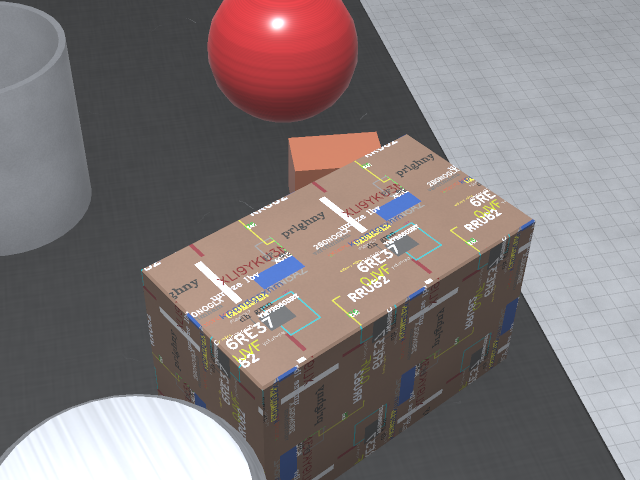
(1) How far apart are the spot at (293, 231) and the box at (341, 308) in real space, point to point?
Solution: 0.042 m.
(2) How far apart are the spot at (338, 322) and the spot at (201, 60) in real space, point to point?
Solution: 0.304 m.
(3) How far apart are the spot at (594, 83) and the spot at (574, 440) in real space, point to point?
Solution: 1.722 m.
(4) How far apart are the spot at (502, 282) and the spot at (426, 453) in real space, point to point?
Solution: 0.073 m.
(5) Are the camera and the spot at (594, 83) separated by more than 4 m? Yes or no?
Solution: No.
